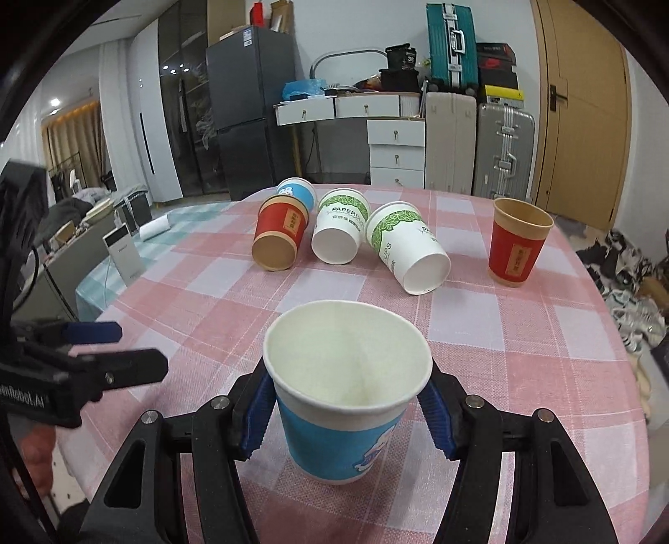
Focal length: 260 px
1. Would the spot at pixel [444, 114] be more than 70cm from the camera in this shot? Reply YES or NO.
YES
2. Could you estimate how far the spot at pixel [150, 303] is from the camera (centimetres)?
28.2cm
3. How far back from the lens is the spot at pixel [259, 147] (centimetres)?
170.4cm
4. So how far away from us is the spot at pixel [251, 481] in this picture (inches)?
5.0in
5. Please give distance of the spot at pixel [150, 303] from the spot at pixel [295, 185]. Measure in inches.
11.3in
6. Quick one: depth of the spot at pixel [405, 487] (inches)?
4.7in
